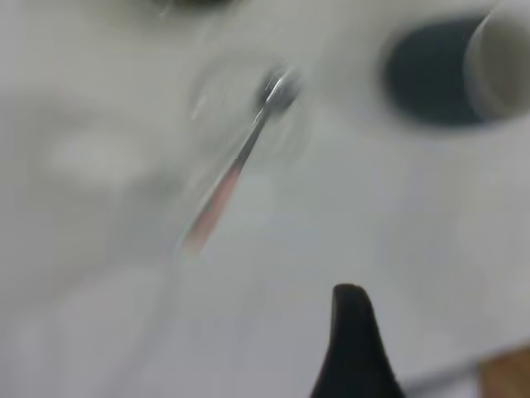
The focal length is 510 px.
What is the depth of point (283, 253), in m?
0.38
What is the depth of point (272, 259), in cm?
37.9
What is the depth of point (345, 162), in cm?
40.0
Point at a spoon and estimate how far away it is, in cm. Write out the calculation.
Location: (277, 94)
Endpoints: (184, 241), (291, 70)
Size in the image = √((291 − 184)² + (241 − 70)²) = 202 px
True size ≈ 14.7 cm
Depth = focal length × true size / size in the image = 510 × 14.7 / 202 = 37.1 cm
